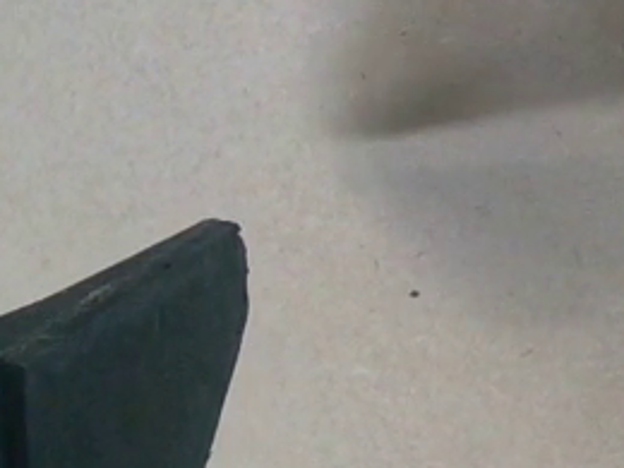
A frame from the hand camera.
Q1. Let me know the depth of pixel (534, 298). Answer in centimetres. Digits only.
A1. 18.5

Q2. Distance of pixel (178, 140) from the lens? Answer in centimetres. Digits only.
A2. 20.0

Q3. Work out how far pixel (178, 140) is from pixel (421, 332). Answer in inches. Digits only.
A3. 2.2

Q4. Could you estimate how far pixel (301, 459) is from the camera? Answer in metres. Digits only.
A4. 0.238

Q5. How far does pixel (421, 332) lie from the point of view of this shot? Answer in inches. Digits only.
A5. 8.0

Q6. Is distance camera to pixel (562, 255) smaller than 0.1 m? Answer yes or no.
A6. No.

